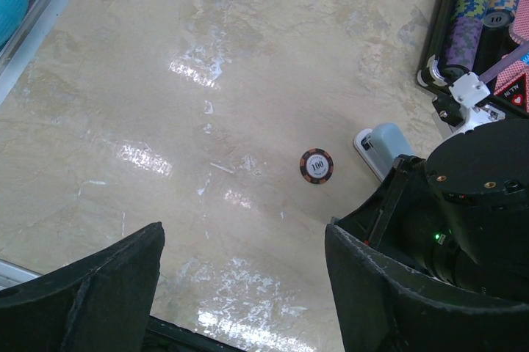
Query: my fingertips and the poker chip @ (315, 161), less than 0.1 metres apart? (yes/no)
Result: no
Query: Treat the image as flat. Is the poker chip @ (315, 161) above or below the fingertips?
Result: above
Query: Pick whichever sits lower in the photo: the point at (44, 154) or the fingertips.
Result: the fingertips
